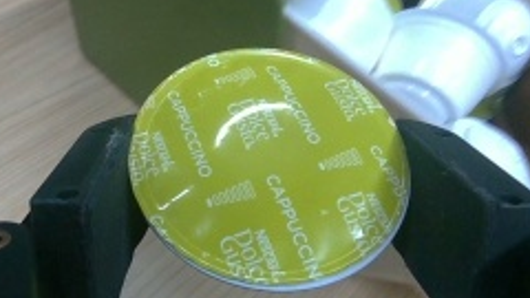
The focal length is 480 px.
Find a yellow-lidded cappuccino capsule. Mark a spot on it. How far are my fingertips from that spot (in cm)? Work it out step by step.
Where the fingertips would meet: pixel (261, 171), depth: about 11.4 cm
Yellow-lidded cappuccino capsule: pixel (270, 166), depth: about 9.3 cm
Ahead = object depth - fingertip depth = 9.3 - 11.4 = -2.1 cm
Right of the fingertips: about 0.0 cm
Down from the fingertips: about -0.2 cm
Distance = sqrt(ahead^2 + right^2 + down^2) = sqrt((-2.1)^2 + 0.0^2 + (-0.2)^2) = 2.1 cm
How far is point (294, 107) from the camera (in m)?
0.10
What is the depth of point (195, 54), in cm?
19.3
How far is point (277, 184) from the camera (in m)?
0.09
